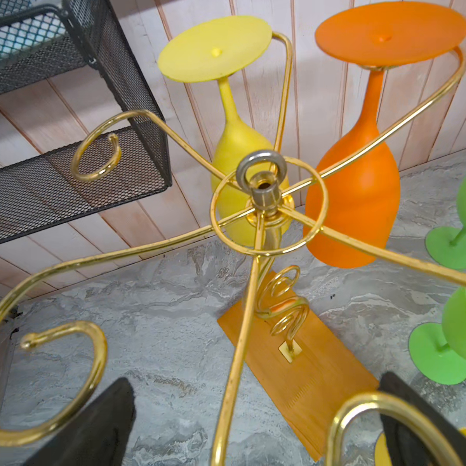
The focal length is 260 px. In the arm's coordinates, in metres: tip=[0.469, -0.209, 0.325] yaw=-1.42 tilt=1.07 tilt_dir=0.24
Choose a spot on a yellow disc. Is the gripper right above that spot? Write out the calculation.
Yellow disc: at (216, 47)
Going straight down, the gripper lands at: (292, 415)
Offset right in the picture ≈ -0.017 m
Offset up in the picture ≈ 0.168 m
Picture right, in the arm's axes = (cos(yaw), sin(yaw)) = (cos(-1.42), sin(-1.42)) = (0.150, -0.989)
Picture up, in the arm's axes = (-sin(yaw), cos(yaw)) = (0.989, 0.150)
Move = offset right × picture right + offset up × picture up = -0.017 × (0.150, -0.989) + 0.168 × (0.989, 0.150) = (0.164, 0.042) m
Goal = tip + move = (0.469, -0.209) + (0.164, 0.042) = (0.633, -0.167) m
Length of the move = √(0.164² + 0.042²) = 0.169 m
Lined up (within 0.02 m)? 0.169 ≥ 0.02, so no
